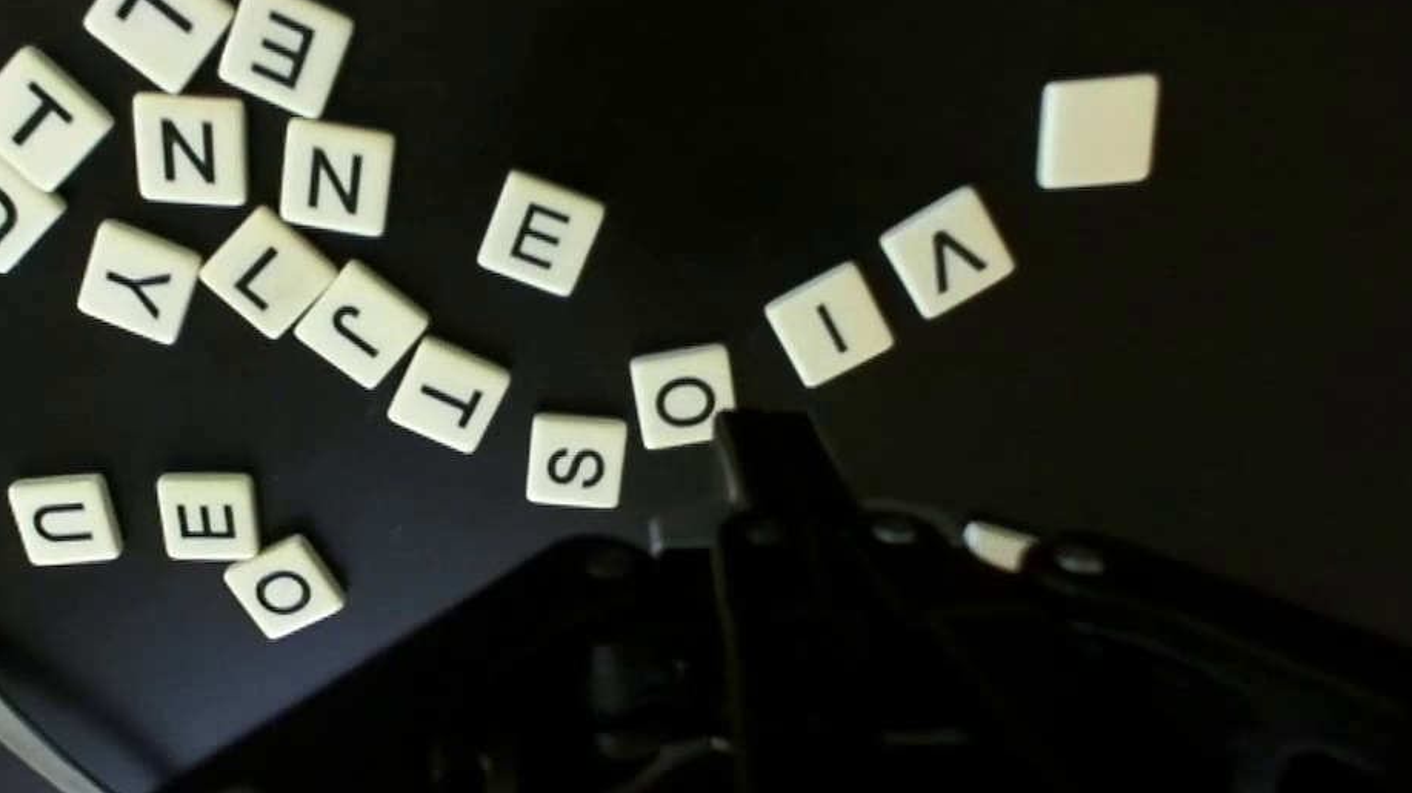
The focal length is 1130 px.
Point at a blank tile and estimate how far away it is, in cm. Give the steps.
Position in the image: (1097, 132)
Opposite edges: (1039, 135), (1155, 128)
Apparent span = sqrt((1155 - 1039)^2 + (135 - 128)^2) = 116 px
Real span: about 2.1 cm
Distance from the camera = focal length * real span / apparent span = 1130 * 2.1 / 116 = 20.5 cm
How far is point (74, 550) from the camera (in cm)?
23.3
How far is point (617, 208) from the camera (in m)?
0.21
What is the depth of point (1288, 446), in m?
0.23
